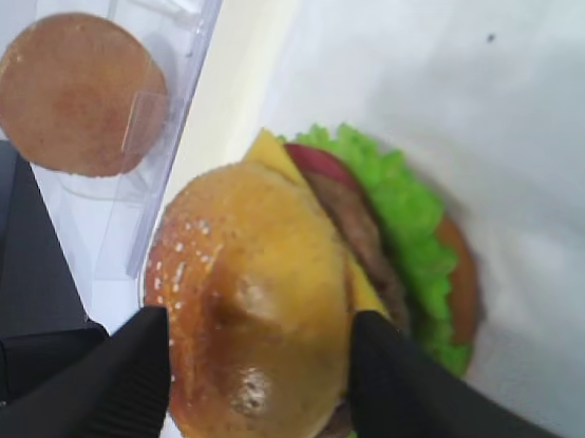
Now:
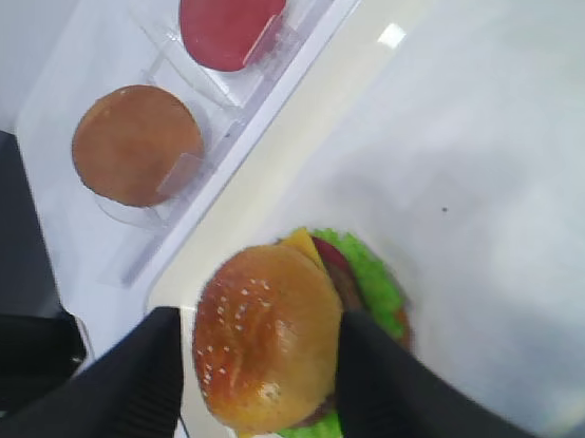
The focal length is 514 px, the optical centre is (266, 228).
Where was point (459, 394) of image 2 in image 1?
on the gripper
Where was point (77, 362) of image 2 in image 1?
hidden
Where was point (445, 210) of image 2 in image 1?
[491, 39]
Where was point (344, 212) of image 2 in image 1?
[343, 101]
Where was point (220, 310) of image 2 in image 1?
[157, 284]
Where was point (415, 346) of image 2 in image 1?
[488, 277]
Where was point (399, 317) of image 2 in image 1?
[447, 237]
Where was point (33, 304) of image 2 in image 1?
[62, 315]
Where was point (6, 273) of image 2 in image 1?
[39, 288]
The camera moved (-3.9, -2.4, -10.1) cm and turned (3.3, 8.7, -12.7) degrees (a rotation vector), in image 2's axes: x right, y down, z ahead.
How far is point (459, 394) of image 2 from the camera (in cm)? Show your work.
In image 1: it moves with the camera, so can't triangulate
Estimated depth ≈ 8.2 cm
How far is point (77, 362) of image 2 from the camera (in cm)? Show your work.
In image 1: hidden, so can't triangulate
Estimated depth ≈ 51.0 cm
